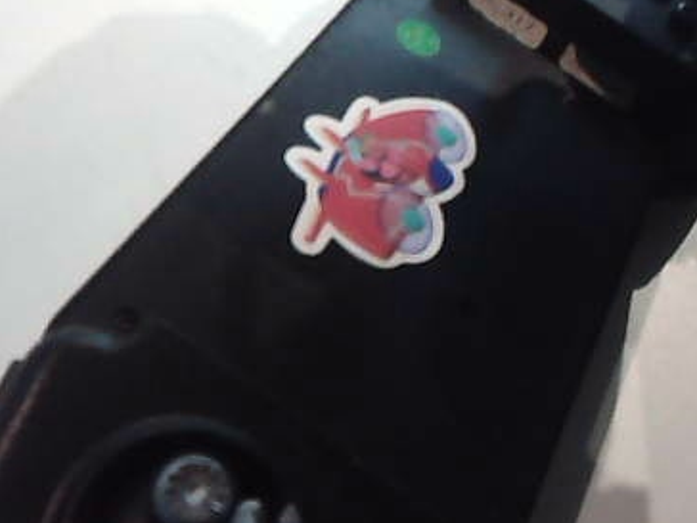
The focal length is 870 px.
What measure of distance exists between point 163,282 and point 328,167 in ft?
0.13

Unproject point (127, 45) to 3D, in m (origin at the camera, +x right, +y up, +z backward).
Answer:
(-0.049, 0.048, -0.191)

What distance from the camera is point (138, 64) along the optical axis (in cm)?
18.9

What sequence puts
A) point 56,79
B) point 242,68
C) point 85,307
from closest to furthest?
point 85,307
point 56,79
point 242,68

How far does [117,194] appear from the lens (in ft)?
0.57

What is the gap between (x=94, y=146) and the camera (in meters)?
0.18

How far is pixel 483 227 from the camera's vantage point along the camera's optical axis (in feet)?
0.55

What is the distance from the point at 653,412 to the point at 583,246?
52 mm

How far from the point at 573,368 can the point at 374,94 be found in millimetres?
66

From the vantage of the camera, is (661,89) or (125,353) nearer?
(125,353)

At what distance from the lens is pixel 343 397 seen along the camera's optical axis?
0.14 m

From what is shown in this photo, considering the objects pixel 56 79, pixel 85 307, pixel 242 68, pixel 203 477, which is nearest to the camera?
pixel 203 477

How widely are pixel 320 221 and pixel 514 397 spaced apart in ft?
0.15

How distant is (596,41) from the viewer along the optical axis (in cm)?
19.9

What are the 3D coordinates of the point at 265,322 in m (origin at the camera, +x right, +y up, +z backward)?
(-0.013, -0.010, -0.141)

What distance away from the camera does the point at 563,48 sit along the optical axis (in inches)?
7.84

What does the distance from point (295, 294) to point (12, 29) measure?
9.0 cm

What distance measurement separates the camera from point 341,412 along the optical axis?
0.14 meters

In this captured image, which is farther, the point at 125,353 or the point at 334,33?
the point at 334,33

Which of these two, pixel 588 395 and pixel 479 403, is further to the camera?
pixel 588 395

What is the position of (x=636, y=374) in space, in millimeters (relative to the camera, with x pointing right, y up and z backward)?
(67, -26, -204)

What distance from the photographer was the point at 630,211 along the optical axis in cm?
18.3
